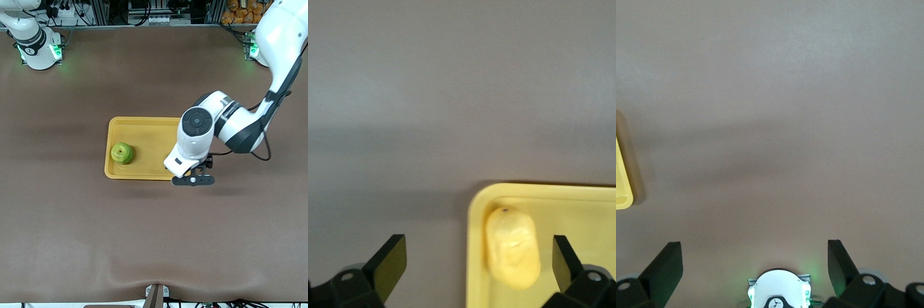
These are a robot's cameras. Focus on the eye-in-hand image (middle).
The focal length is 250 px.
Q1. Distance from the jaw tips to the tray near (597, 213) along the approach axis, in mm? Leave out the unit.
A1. 96

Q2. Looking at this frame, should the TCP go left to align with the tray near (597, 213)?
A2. No.

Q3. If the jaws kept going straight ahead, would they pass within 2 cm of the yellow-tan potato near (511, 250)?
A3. No.

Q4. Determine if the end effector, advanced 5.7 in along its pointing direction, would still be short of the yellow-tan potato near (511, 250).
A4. No.

